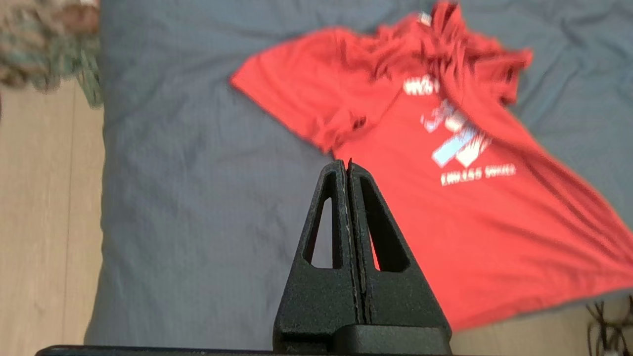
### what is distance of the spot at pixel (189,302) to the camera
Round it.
Approx. 35 cm

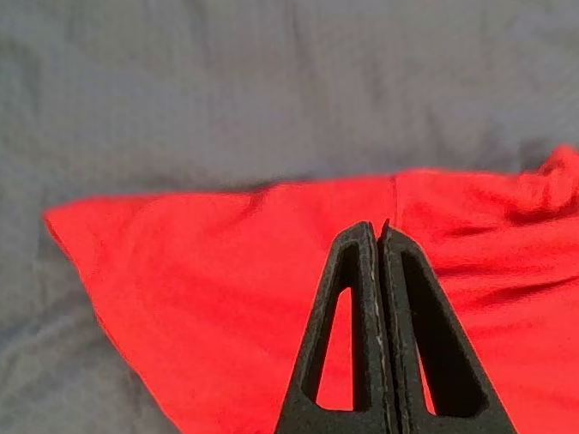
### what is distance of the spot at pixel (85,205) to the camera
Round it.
Approx. 25 cm

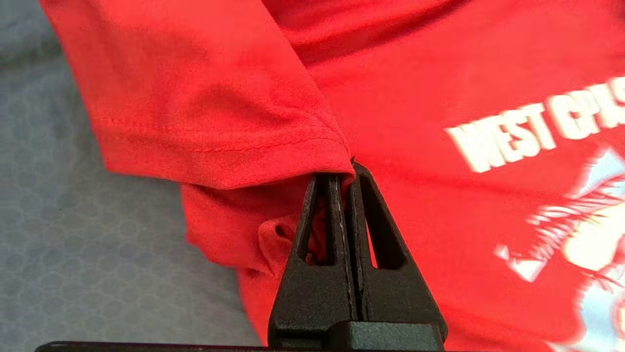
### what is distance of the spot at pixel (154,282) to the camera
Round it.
Approx. 13 cm

